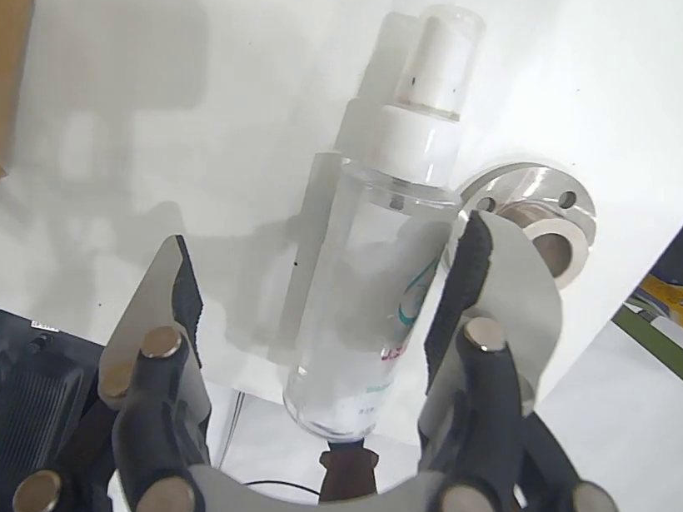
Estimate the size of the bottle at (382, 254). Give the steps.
Physical size ≈ 15.1 cm
Edges: (332, 441), (449, 6)
Apparent size = √((449 − 332)² + (441 − 6)²) = 450 px
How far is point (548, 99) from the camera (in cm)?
13.5
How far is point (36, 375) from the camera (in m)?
0.585
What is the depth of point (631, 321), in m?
0.528
